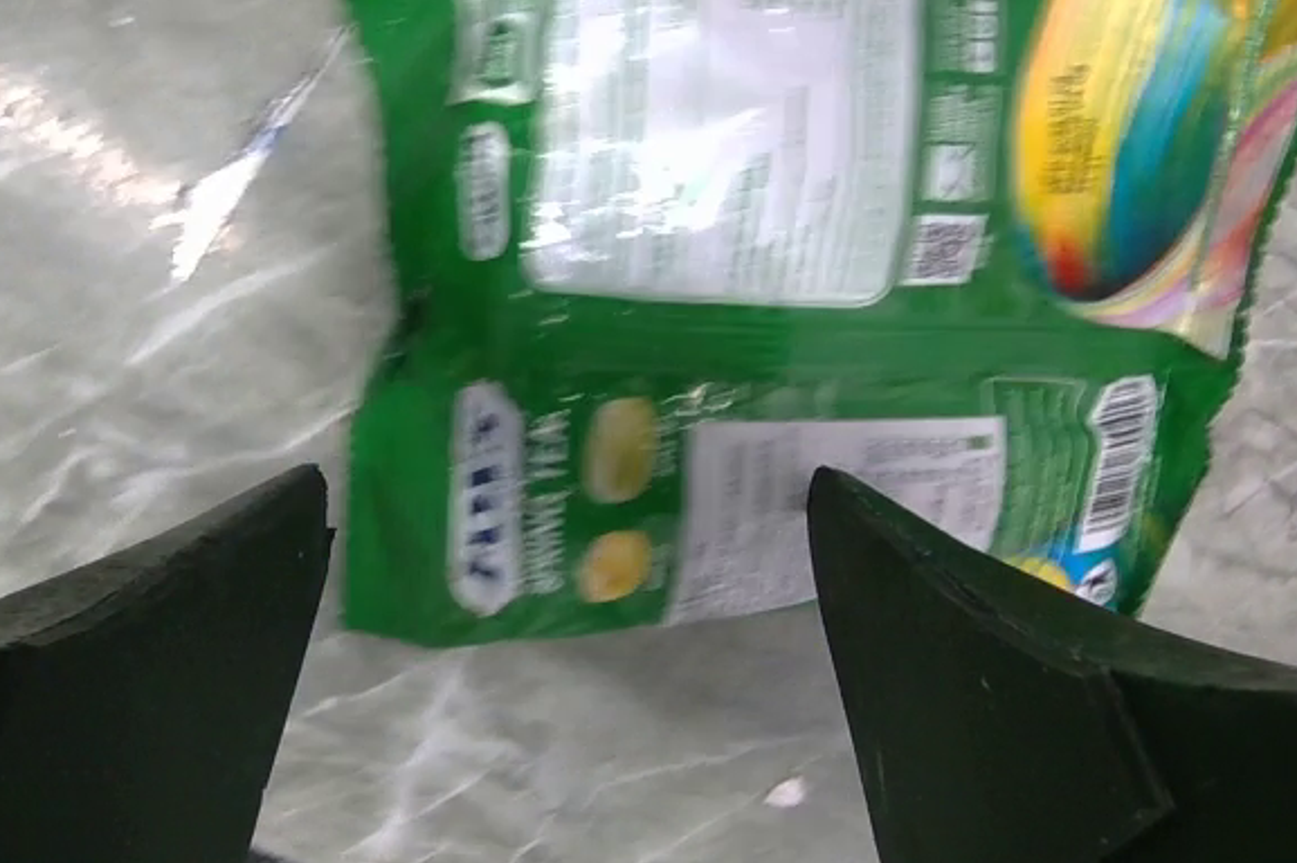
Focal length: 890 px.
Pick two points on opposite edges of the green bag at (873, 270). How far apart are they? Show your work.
True size ≈ 15.3 cm
Edge pixels: (395, 269), (1249, 272)
Size in the image = sqrt((1249 - 395)^2 + (272 - 269)^2) = 854 px
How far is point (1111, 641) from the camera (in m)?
0.077
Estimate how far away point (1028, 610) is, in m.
0.086
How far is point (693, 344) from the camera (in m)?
0.140
